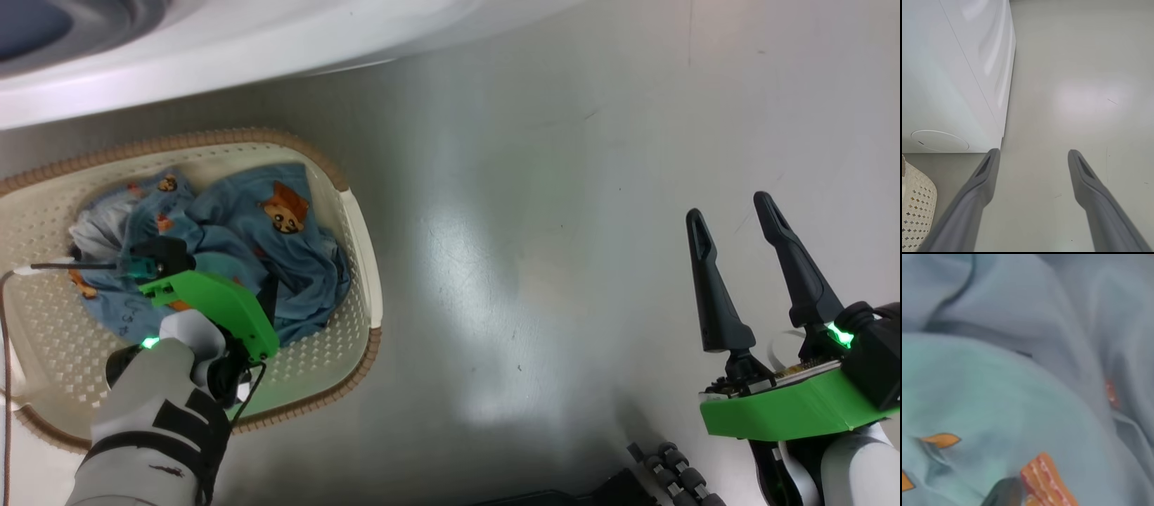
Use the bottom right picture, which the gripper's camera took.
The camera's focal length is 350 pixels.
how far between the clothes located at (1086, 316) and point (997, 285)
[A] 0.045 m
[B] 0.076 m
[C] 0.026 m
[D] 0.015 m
[C]
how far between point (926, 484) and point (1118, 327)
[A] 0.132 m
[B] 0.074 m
[B]
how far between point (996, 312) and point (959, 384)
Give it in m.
0.020 m
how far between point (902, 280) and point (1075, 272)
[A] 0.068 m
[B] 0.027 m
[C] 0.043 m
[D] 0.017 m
[C]
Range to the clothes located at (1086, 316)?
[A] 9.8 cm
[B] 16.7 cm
[A]
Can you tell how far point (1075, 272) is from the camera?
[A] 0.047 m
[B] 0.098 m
[B]
